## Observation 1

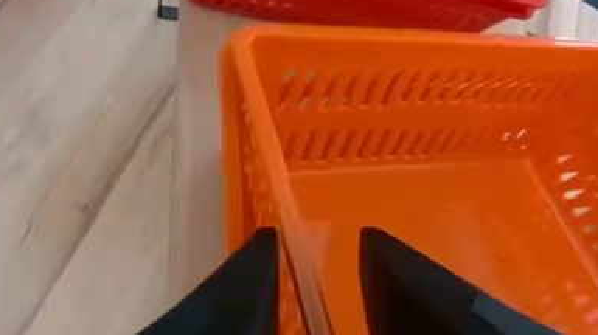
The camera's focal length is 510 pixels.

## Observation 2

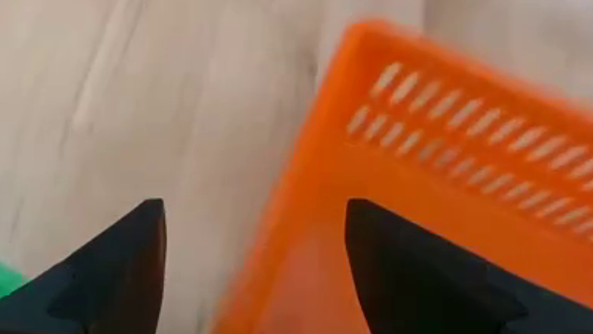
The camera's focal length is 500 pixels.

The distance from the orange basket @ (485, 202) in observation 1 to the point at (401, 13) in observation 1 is 9 centimeters.
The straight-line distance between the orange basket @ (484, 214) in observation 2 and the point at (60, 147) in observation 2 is 17 centimeters.
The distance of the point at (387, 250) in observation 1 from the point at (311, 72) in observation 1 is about 9 centimeters.
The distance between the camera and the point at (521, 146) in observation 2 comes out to 18 centimeters.
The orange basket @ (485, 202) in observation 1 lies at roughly 22 centimeters from the camera.
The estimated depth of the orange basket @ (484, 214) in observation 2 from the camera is 21 centimeters.
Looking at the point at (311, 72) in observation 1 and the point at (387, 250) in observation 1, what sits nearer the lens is the point at (387, 250) in observation 1.
